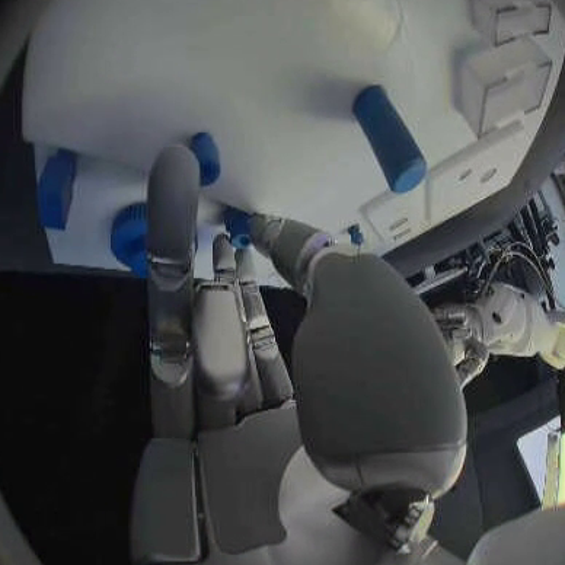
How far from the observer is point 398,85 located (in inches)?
2.54

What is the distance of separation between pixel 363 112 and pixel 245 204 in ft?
0.25

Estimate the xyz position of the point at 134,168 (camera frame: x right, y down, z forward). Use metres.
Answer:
(-0.065, -0.040, 0.067)

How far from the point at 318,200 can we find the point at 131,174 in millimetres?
115

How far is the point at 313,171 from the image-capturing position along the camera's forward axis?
105 millimetres

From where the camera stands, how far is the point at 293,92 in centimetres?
6.1

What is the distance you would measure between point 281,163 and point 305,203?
1.66 inches

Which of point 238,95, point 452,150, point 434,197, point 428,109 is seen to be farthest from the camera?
point 434,197

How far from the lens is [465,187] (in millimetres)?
145

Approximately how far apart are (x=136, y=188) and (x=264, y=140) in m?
0.07

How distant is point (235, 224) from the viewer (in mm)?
121

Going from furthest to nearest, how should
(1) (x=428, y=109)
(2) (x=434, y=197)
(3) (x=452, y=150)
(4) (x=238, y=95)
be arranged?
(2) (x=434, y=197), (3) (x=452, y=150), (1) (x=428, y=109), (4) (x=238, y=95)

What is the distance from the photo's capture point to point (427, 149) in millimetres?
108

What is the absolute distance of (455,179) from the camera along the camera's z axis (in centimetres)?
13.2

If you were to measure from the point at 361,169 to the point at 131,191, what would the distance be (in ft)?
0.45

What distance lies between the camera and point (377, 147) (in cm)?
6.1

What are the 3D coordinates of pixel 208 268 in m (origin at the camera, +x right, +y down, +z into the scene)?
(-0.072, -0.011, 0.184)

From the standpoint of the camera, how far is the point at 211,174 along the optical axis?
0.07m

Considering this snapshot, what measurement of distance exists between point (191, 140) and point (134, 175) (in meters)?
0.04

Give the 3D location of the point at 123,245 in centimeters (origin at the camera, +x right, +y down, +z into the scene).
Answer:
(-10.1, -2.0, 10.1)

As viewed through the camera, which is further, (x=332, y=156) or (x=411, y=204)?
(x=411, y=204)

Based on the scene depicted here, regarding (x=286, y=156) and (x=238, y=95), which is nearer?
(x=238, y=95)

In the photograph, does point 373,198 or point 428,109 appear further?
point 373,198
